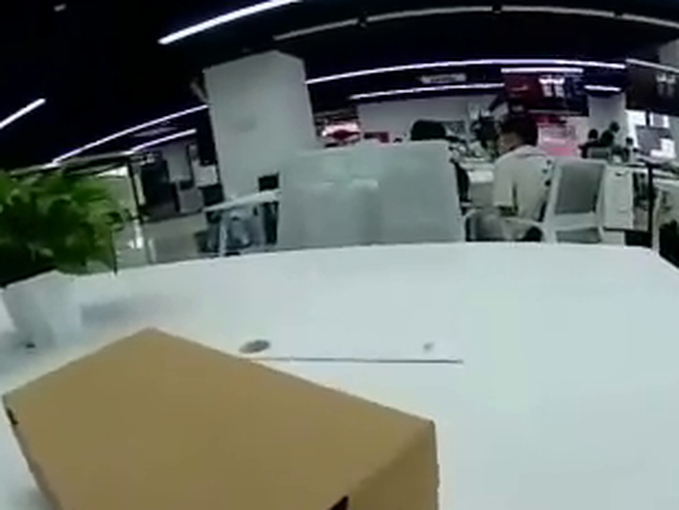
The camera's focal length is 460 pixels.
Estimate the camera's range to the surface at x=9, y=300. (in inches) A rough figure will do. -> 25 inches
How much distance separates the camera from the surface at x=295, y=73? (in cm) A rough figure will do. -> 535 centimeters
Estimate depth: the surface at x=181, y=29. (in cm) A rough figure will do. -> 387 centimeters
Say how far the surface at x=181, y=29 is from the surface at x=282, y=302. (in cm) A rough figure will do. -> 410 centimeters
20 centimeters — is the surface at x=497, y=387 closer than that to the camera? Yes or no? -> no
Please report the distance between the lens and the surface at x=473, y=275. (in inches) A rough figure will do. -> 30 inches
